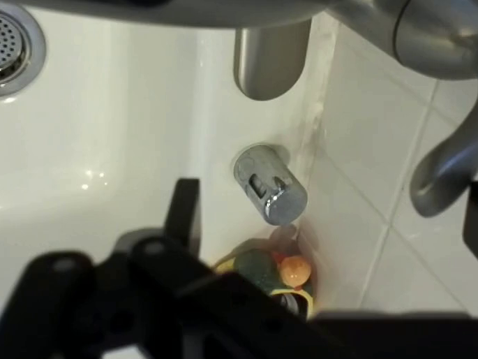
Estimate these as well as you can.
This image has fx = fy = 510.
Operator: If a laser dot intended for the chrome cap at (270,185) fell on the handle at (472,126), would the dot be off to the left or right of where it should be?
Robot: right
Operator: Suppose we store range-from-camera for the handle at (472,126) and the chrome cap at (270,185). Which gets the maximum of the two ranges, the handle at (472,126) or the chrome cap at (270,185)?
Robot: the chrome cap
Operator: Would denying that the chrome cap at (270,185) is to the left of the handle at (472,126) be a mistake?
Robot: yes
